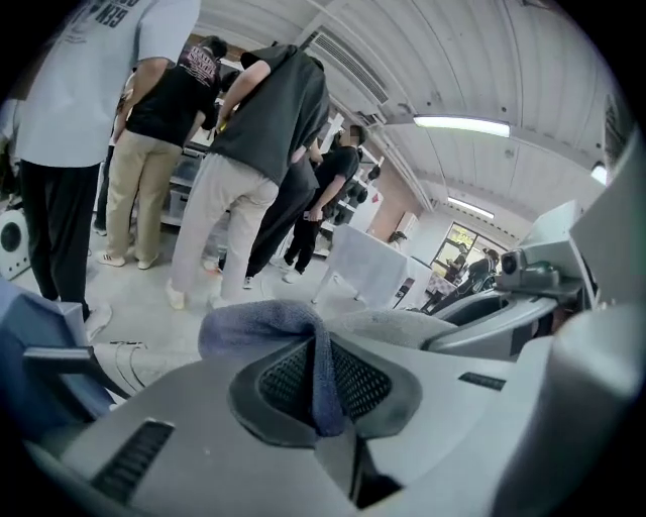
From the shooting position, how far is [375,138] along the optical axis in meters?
2.418

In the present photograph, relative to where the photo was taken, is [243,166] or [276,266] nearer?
[243,166]

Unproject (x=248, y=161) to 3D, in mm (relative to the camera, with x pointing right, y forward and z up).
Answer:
(-250, 452, 342)

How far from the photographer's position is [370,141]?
2564 mm

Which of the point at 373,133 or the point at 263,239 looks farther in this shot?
the point at 373,133

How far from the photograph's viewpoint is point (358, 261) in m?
1.041

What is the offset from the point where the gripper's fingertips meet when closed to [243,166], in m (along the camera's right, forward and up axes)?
(-0.280, 0.350, 0.383)

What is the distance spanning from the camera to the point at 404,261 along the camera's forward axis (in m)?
0.789

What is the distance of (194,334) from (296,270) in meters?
1.167

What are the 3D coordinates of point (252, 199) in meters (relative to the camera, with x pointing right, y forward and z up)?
(-0.280, 0.580, 0.246)

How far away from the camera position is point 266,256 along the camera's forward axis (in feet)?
3.718

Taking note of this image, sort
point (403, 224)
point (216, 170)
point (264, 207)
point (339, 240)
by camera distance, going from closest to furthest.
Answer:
point (216, 170) → point (264, 207) → point (339, 240) → point (403, 224)

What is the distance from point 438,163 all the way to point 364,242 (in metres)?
3.388

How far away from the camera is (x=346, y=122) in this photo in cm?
212.9

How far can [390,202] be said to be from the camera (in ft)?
12.268

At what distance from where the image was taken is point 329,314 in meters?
1.397

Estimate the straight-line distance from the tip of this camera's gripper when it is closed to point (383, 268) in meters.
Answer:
0.858

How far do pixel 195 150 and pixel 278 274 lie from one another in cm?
148.4

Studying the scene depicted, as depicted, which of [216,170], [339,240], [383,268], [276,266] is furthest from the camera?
[276,266]

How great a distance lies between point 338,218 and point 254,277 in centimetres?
157.5

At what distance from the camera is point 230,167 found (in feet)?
1.460

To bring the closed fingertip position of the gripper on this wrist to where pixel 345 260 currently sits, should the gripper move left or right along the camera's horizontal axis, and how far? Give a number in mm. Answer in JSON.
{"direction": "right", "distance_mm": 184}

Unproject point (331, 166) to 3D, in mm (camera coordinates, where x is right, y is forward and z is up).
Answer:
(101, 1239, 829)

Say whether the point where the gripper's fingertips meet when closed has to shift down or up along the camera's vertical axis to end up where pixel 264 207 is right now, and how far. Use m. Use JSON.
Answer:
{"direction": "up", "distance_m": 0.279}

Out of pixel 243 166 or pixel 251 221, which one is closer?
pixel 243 166

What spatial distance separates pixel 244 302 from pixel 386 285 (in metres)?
0.981

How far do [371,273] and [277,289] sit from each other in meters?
0.870
